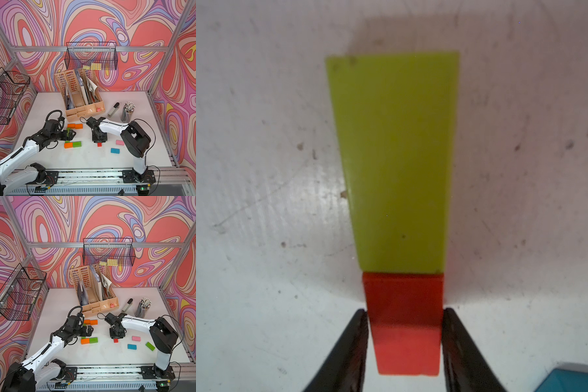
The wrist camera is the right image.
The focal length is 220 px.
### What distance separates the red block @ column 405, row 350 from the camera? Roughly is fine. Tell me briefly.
I'd say 0.10 metres.

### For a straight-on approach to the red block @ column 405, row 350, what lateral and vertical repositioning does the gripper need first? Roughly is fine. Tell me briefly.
0.00 metres left and 0.01 metres down.

